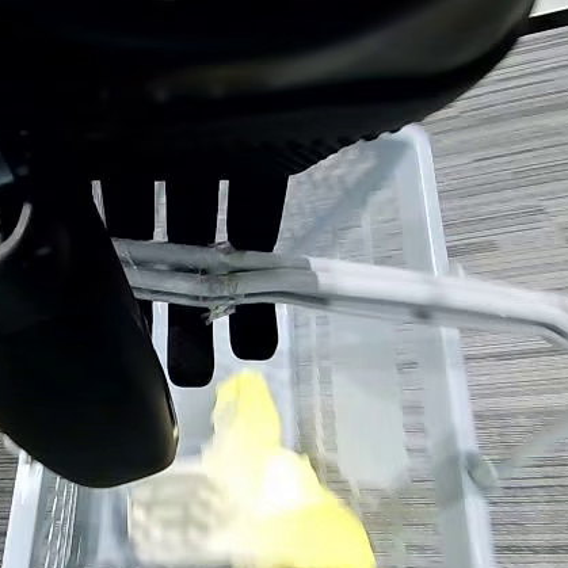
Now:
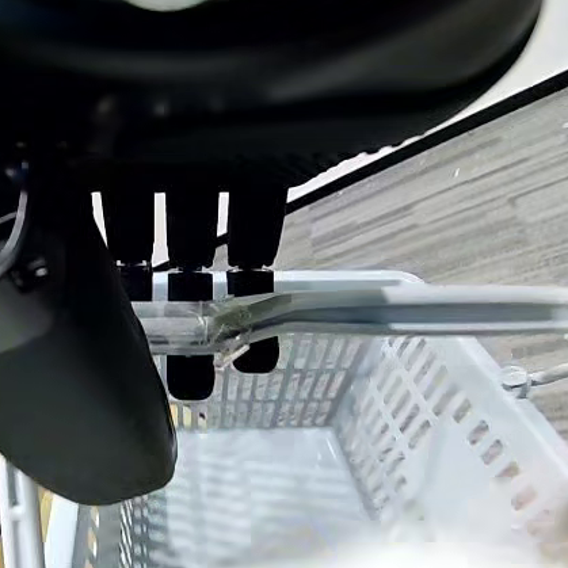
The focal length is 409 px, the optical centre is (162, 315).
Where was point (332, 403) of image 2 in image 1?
hidden
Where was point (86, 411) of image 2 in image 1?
on the gripper
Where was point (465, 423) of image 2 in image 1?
hidden
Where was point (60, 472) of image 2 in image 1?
on the gripper
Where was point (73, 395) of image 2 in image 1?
on the gripper
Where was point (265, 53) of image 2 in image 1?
on the gripper
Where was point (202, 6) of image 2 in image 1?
on the gripper
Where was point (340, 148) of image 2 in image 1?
on the gripper
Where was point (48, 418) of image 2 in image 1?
on the gripper
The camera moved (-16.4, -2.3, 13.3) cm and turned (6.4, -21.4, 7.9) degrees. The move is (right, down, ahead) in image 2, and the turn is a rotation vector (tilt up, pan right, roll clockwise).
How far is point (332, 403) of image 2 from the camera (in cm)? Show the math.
In image 1: hidden, so can't triangulate
Estimated depth ≈ 40.3 cm
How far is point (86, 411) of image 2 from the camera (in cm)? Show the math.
In image 1: it moves with the camera, so can't triangulate
Estimated depth ≈ 6.4 cm
